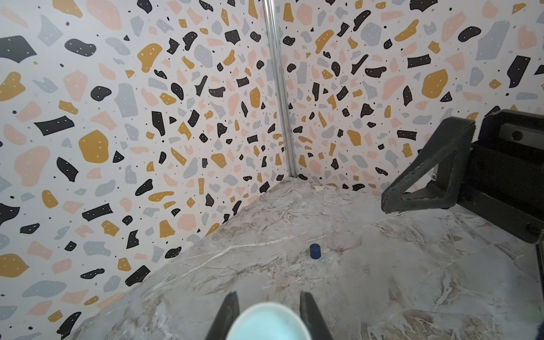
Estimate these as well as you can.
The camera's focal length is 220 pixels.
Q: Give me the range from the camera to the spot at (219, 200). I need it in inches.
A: roughly 29.3 in
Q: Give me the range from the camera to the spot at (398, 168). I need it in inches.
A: roughly 28.2 in
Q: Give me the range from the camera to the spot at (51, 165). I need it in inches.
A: roughly 17.4 in
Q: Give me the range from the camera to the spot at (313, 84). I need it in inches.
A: roughly 31.8 in
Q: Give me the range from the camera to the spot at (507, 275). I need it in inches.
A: roughly 16.1 in
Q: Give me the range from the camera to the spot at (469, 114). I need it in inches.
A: roughly 22.3 in
